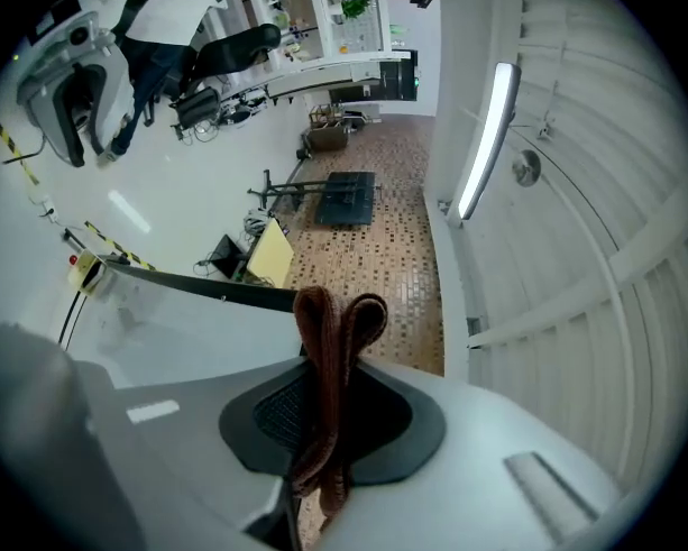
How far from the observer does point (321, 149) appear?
129.28 inches

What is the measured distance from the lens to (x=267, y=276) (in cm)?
151.1

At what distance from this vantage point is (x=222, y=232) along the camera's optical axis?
4.996ft

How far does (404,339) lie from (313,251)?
140.4 centimetres

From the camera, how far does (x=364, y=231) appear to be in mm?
2125

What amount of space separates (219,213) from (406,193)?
2.503 m

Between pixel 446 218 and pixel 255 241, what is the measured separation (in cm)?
258.9

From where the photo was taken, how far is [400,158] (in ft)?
9.465

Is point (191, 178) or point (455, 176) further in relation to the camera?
point (455, 176)

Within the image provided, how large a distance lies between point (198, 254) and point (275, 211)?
4.752 ft

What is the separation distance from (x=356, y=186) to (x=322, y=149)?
6.069 ft

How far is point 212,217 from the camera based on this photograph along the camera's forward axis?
4.448 ft

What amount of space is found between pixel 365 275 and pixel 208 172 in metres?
1.900

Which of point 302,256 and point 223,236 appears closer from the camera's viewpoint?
point 223,236

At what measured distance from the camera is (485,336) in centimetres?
110.0

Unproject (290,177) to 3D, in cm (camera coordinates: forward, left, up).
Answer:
(273.1, 94.4, 175.5)

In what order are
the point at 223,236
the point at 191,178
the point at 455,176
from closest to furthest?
the point at 191,178
the point at 223,236
the point at 455,176

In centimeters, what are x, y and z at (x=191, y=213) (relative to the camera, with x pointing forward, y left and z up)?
(111.3, 130.7, 54.1)

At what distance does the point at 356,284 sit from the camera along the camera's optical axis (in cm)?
182.1

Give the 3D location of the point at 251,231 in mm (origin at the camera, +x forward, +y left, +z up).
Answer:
(1967, 1163, 562)

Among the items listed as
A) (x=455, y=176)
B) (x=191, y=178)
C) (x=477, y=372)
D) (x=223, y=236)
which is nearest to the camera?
(x=191, y=178)

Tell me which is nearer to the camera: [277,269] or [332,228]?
[277,269]

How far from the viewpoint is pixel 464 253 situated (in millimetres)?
1829
